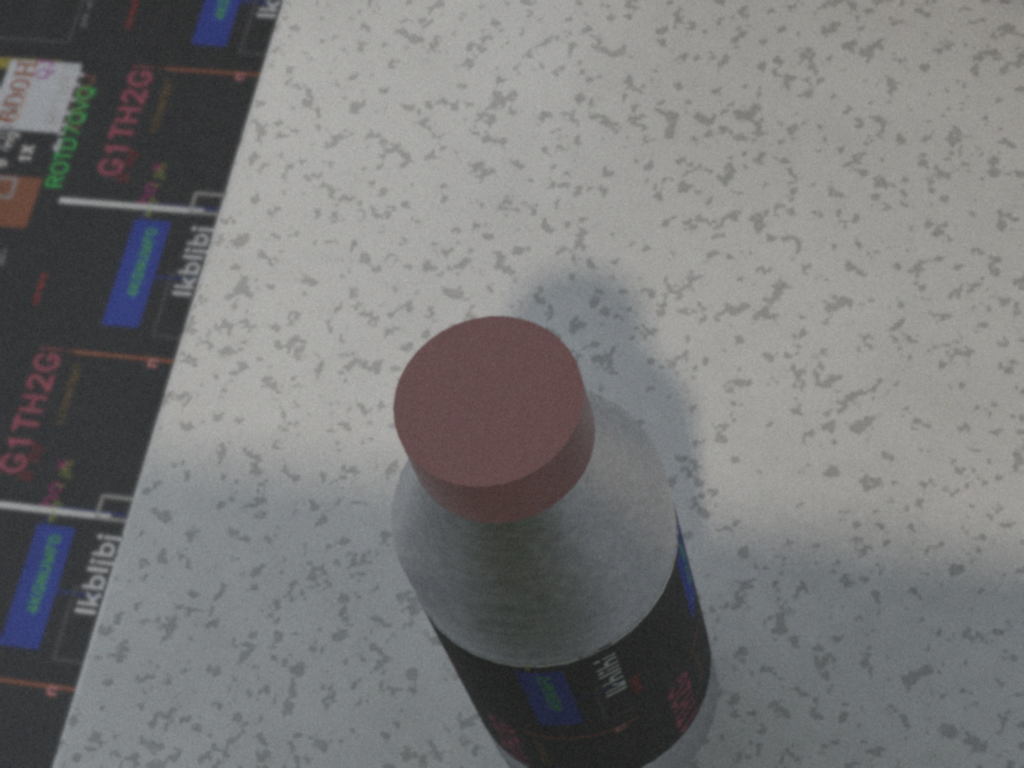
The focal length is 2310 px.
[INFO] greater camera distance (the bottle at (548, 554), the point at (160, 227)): point at (160, 227)
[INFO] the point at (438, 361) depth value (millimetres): 362
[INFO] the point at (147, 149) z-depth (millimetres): 1511
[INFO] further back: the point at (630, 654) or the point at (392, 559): point at (392, 559)
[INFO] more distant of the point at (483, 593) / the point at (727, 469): point at (727, 469)
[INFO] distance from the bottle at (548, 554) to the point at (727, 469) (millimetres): 122
